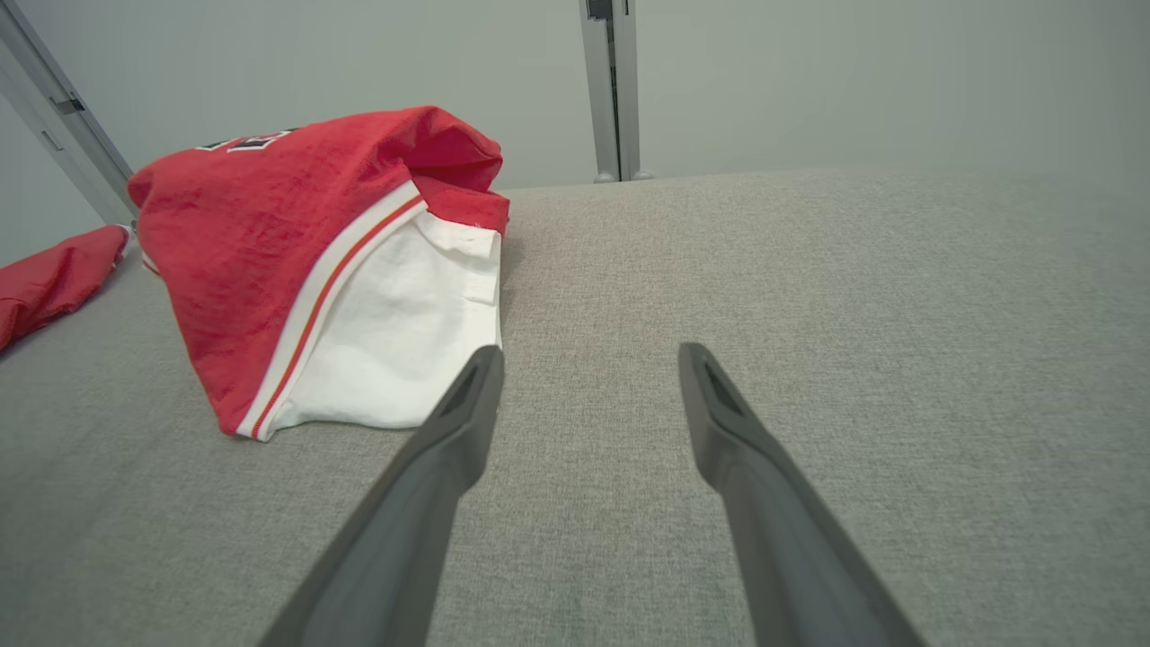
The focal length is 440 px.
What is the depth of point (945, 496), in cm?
16.1
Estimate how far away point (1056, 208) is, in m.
0.302
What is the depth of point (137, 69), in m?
0.740
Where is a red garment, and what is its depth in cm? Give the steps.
Pixel: (249, 200)
Endpoints: (175, 316), (498, 169)
Size in the image = sqrt((498 - 175)^2 + (316 - 169)^2) = 355 px
True size: about 19.2 cm
Distance = focal length * true size / size in the image = 440 * 19.2 / 355 = 23.8 cm
